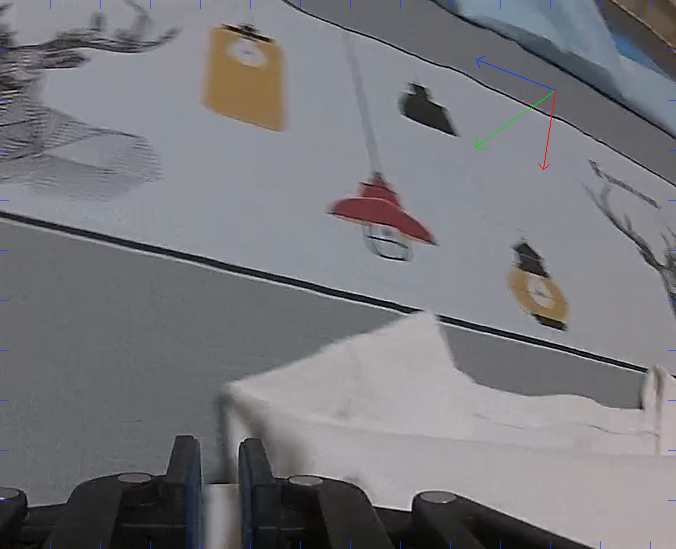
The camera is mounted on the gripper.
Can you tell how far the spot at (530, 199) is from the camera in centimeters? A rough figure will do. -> 52cm
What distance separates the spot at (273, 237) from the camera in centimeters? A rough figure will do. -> 35cm
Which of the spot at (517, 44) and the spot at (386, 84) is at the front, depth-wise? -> The spot at (386, 84)
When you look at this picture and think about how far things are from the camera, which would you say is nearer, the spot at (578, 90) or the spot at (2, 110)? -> The spot at (2, 110)
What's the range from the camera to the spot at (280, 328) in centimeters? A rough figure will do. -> 31cm
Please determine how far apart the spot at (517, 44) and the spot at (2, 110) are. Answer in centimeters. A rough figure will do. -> 65cm
